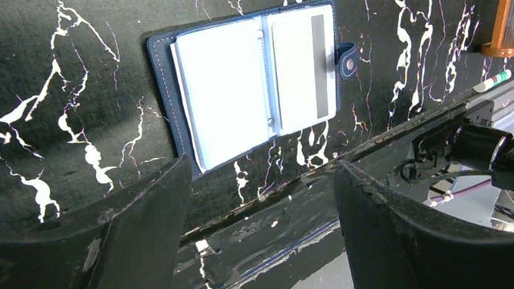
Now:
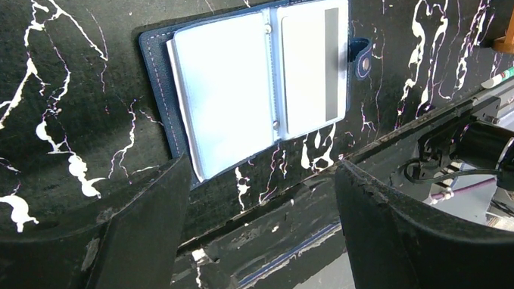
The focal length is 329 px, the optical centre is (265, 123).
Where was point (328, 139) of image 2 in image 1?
[321, 137]
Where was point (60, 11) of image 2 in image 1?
[80, 19]
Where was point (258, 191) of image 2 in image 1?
[256, 185]
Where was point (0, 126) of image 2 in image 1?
[29, 117]
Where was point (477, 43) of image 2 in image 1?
[464, 48]
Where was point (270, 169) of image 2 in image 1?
[267, 164]
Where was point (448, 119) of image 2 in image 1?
[442, 121]
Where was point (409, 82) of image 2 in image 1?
[398, 85]
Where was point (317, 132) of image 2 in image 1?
[311, 130]
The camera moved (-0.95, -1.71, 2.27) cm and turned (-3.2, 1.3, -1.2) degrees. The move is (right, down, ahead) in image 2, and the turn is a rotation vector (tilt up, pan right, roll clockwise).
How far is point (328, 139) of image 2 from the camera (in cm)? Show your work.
Match in image 1: (321, 137)
Lens distortion: small
Without the rotation = (321, 137) rotated by (3.2, -1.3, 1.2) degrees = (313, 120)
Shift in y = 120 − 139 = -19 px
Pixels from centre = 120 − 123 = -3 px
Depth = (focal length × move down − pixels from centre × move ahead) / shift = (329 × (-1.71) − (-3) × 2.27) / (-19) = (-562.59 − (-6.81)) / (-19) = -555.78 / (-19) = 29.3 cm
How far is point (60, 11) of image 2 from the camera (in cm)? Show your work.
Match in image 1: (80, 19)
Lens distortion: small
Without the rotation = (80, 19) rotated by (3.2, -1.3, 1.2) degrees = (69, -7)
Shift in y = -7 − 11 = -18 px
Pixels from centre = -7 − 123 = -130 px
Depth = (focal length × move down − pixels from centre × move ahead) / shift = (329 × (-1.71) − (-130) × 2.27) / (-18) = (-562.59 − (-295.1)) / (-18) = -267.49 / (-18) = 14.9 cm
